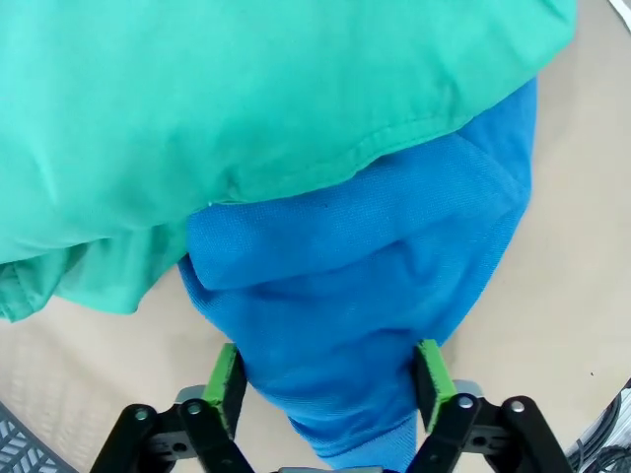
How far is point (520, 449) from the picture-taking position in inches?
2.98

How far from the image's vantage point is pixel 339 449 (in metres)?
0.140

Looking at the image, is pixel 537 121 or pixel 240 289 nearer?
pixel 240 289

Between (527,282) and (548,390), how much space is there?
82mm

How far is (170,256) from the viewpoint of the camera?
0.433 ft

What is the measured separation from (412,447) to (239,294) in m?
0.100

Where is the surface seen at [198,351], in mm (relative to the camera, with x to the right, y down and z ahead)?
(-62, 60, 178)

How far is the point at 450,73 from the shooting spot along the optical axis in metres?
0.102

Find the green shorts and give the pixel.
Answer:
(247, 98)

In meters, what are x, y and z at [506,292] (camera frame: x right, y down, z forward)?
(0.098, 0.027, 0.165)

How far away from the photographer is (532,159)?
0.498 ft

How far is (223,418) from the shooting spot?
97 millimetres

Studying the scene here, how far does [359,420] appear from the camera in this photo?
13.5cm

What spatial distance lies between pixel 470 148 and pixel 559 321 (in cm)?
12.2

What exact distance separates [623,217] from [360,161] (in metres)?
0.174

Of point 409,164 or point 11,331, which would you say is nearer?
point 409,164

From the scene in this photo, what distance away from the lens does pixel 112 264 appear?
12.7 cm

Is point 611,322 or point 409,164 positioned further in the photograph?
point 611,322
